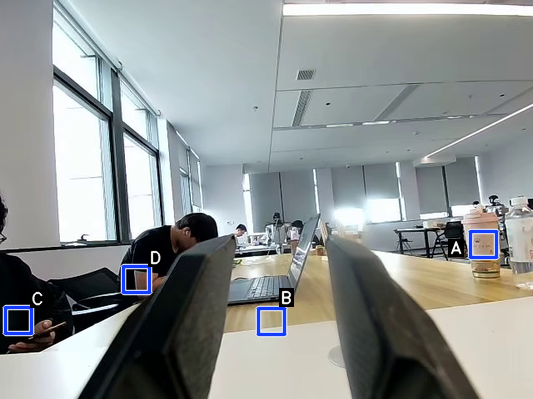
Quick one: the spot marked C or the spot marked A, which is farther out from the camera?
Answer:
Depth comparison of the spot marked A and the spot marked C: the farther is the spot marked C.
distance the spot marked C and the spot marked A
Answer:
The spot marked C and the spot marked A sit about 139.0 centimetres from each other.
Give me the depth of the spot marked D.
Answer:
In camera coordinates, the spot marked D has a depth of 105.9 centimetres.
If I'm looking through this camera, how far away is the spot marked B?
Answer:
From the viewpoint of this photo, the spot marked B is 43.1 centimetres away.
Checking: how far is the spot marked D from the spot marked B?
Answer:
A straight line from the spot marked D to the spot marked B would be 84.9 centimetres long.
